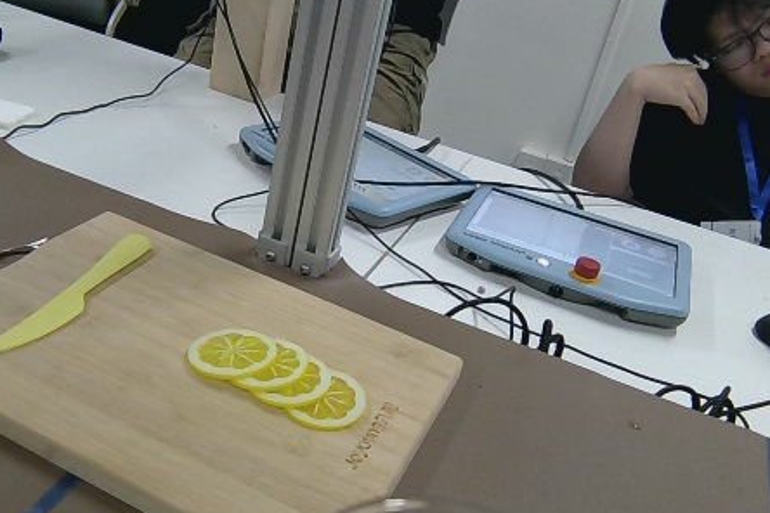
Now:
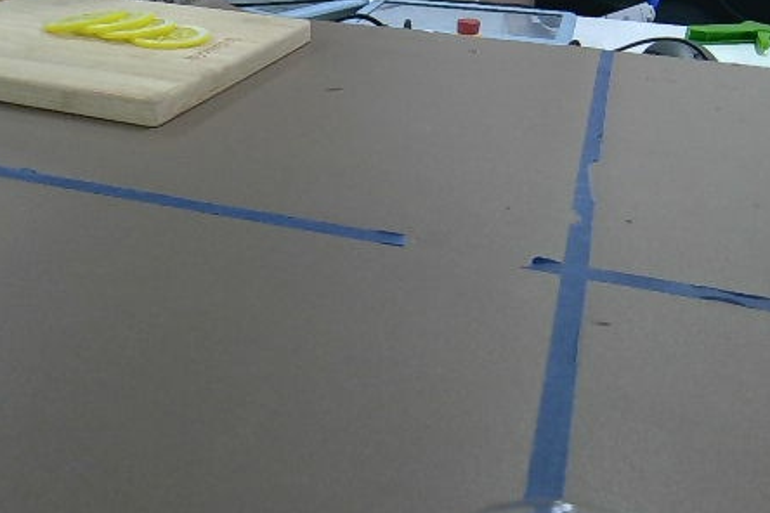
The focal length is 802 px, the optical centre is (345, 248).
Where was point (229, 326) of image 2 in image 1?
out of view
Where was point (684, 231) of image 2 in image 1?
out of view
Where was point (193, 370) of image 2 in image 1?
out of view
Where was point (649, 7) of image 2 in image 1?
[757, 226]
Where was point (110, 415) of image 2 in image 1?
out of view
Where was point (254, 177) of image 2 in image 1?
out of view
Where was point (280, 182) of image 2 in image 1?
out of view
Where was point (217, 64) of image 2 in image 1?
[383, 485]
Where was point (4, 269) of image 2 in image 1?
out of view
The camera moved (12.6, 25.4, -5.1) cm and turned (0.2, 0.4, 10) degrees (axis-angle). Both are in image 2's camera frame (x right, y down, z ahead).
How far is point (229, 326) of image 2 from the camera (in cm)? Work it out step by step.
Match in image 1: out of view, so can't triangulate
Estimated depth ≈ 28.3 cm
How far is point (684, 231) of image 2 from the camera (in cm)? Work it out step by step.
Match in image 1: out of view, so can't triangulate
Estimated depth ≈ 36.7 cm
